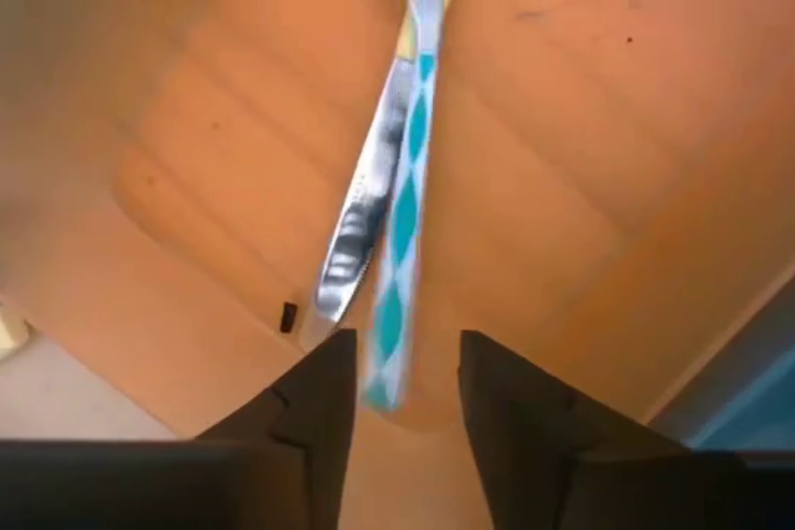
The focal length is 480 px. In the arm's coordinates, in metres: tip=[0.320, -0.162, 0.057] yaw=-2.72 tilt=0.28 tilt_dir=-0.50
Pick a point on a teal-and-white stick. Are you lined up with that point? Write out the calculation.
Teal-and-white stick: pixel (402, 243)
Going straight down, the gripper lands at: (430, 295)
Error right in the picture ≈ -0.010 m
Error up in the picture ≈ 0.019 m
Picture right, in the arm's axes = (cos(yaw), sin(yaw)) = (cos(-2.72), sin(-2.72)) = (-0.912, -0.409)
Picture up, in the arm's axes = (-sin(yaw), cos(yaw)) = (0.409, -0.912)
Move = error right * picture right + error up * picture up = -0.010 * (-0.912, -0.409) + 0.019 * (0.409, -0.912) = (0.017, -0.013) m
Goal = tip + move = (0.320, -0.162) + (0.017, -0.013) = (0.337, -0.175) m
Distance to move = sqrt(0.017^2 + (-0.013)^2) = 0.021 m
Lined up (within 0.02 m)? 0.021 >= 0.02, so no
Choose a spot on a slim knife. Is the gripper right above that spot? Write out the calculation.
Slim knife: pixel (362, 221)
Going straight down, the gripper lands at: (430, 295)
Error right in the picture ≈ -0.024 m
Error up in the picture ≈ 0.026 m
Picture right, in the arm's axes = (cos(yaw), sin(yaw)) = (cos(-2.72), sin(-2.72)) = (-0.912, -0.409)
Picture up, in the arm's axes = (-sin(yaw), cos(yaw)) = (0.409, -0.912)
Move = error right * picture right + error up * picture up = -0.024 * (-0.912, -0.409) + 0.026 * (0.409, -0.912) = (0.033, -0.014) m
Goal = tip + move = (0.320, -0.162) + (0.033, -0.014) = (0.353, -0.176) m
Distance to move = sqrt(0.033^2 + (-0.014)^2) = 0.036 m
Lined up (within 0.02 m)? 0.036 >= 0.02, so no
